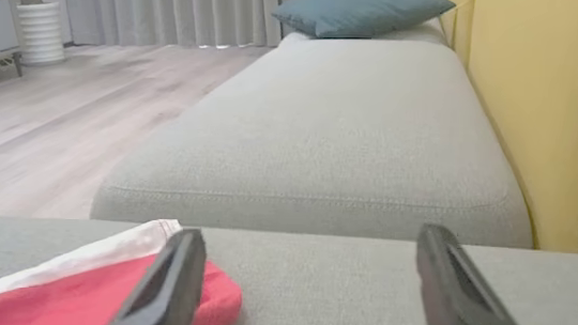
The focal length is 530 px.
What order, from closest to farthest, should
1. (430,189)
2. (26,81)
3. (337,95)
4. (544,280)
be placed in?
(544,280) < (430,189) < (337,95) < (26,81)

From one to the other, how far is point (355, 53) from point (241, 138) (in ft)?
2.159

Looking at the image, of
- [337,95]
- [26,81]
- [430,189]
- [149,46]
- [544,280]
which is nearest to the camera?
[544,280]

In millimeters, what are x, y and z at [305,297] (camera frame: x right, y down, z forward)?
(11, 92, 351)

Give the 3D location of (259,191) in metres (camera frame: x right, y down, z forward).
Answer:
(-0.035, 0.036, 0.638)

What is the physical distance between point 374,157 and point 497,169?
16.0cm

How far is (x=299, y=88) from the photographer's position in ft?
3.207

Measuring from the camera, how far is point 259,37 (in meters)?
3.911

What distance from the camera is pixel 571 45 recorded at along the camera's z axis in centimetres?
56.3

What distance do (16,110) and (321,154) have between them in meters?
2.131

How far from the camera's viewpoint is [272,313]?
1.086 feet

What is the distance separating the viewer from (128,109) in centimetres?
236.4

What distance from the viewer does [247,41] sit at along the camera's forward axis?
155.14 inches

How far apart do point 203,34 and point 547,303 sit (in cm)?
389.2

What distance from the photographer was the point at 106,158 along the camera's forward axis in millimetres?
1770

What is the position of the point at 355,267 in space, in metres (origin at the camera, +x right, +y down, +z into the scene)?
(0.050, 0.079, 0.392)

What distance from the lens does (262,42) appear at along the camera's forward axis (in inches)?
154.04

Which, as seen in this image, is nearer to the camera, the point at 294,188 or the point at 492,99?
the point at 294,188

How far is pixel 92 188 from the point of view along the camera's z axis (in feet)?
5.012

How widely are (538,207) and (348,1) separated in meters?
1.280

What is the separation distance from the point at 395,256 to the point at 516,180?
33.4 centimetres

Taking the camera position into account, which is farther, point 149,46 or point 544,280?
point 149,46

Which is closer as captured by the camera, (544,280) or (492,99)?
(544,280)
